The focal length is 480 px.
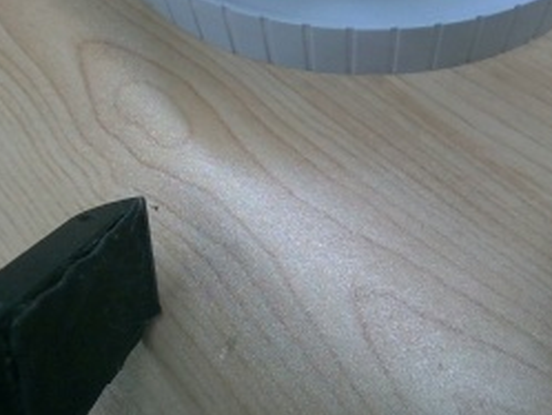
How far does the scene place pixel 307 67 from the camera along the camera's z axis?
0.119m

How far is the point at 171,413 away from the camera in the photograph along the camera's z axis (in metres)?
0.092

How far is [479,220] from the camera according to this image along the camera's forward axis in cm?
9.8

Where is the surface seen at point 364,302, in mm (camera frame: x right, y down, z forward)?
(18, 19, 95)

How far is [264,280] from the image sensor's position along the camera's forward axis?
9.9 cm

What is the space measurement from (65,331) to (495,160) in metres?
0.088

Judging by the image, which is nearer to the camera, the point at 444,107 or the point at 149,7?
the point at 444,107

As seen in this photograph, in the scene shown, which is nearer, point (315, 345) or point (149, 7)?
point (315, 345)

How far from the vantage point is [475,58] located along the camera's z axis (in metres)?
0.114

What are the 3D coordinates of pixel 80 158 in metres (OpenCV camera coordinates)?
(-0.044, -0.011, 0.117)

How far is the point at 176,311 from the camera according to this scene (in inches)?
3.91

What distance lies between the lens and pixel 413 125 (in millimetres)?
110

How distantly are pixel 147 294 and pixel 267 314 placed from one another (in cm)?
2.3

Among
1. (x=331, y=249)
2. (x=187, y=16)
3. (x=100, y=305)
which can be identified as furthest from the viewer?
(x=187, y=16)

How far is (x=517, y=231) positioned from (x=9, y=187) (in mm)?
112

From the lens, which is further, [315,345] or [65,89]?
[65,89]

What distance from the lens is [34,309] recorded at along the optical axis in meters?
0.062

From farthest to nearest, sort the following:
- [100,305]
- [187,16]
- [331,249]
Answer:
1. [187,16]
2. [331,249]
3. [100,305]

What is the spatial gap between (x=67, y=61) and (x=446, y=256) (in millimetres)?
106

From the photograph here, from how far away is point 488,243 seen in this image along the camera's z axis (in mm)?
96

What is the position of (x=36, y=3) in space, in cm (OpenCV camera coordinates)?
(-6.6, -5.7, 14.1)

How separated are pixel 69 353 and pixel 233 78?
7.6 centimetres
